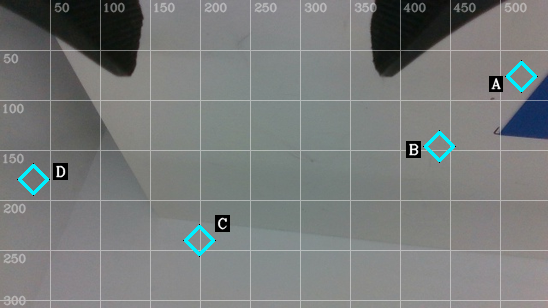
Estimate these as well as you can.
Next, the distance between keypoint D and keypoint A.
60.8 centimeters
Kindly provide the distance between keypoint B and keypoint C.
40.7 centimeters
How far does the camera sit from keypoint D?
56.2 centimeters
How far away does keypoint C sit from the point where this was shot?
64.0 centimeters
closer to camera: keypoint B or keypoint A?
Keypoint A
